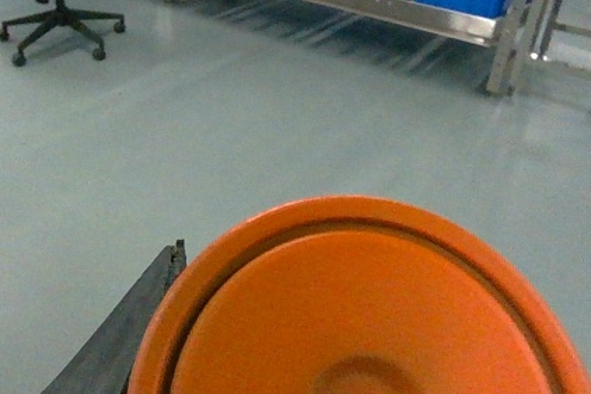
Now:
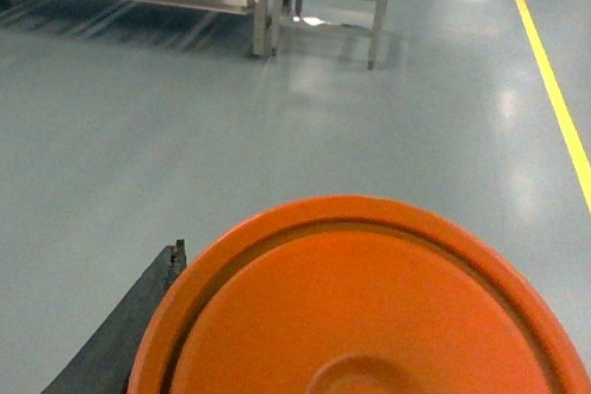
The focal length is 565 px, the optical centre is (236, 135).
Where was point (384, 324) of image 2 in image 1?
moved
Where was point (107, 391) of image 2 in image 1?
on the gripper
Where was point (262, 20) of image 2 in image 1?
[505, 55]
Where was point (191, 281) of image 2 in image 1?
on the gripper
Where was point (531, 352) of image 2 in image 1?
on the gripper
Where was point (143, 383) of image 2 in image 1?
on the gripper
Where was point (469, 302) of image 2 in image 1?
on the gripper
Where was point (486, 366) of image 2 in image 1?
on the gripper
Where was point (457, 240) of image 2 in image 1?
on the gripper
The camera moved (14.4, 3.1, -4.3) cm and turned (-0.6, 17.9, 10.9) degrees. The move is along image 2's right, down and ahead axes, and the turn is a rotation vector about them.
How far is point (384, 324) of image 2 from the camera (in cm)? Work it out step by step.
In image 1: it moved, so can't triangulate
Depth by eye ≈ 6.7 cm
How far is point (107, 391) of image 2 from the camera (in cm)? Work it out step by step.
In image 1: it moves with the camera, so can't triangulate
Depth by eye ≈ 6.7 cm
